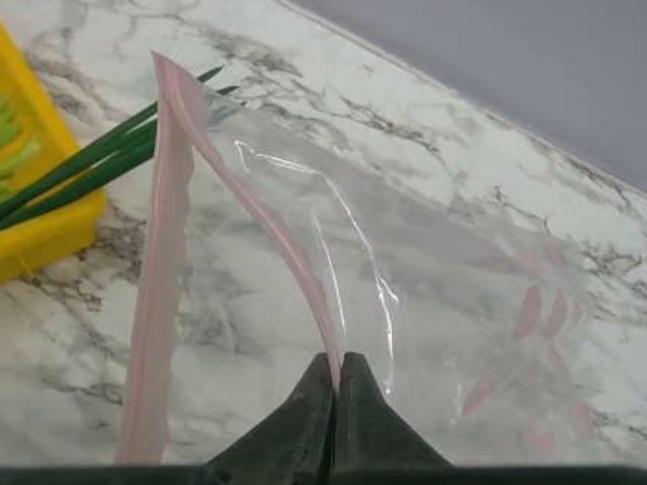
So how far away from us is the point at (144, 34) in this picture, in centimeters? 54.7 cm
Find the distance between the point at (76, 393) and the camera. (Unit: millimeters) 379 mm
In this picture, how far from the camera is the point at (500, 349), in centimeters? 44.0 cm
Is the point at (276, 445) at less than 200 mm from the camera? Yes
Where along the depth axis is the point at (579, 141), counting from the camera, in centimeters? 56.1 cm
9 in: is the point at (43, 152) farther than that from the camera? Yes
